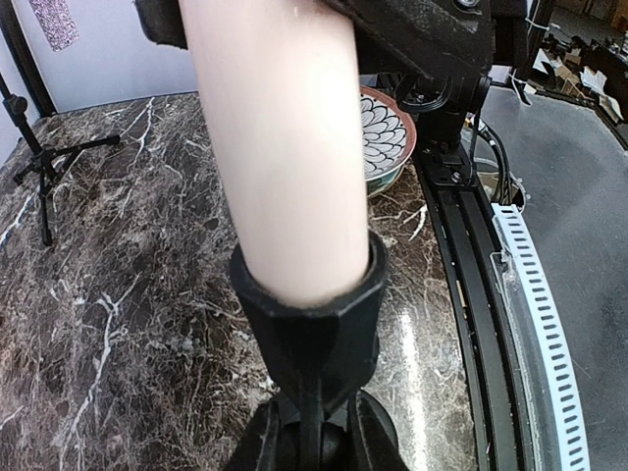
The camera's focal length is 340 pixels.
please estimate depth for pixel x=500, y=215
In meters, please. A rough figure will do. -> 0.36 meters
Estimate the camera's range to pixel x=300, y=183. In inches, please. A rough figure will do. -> 2 inches
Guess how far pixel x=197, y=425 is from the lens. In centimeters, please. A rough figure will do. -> 23 centimeters
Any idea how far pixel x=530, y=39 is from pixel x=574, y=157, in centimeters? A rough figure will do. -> 25 centimeters
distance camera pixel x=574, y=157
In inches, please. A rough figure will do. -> 17 inches
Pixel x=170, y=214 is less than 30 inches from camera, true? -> yes
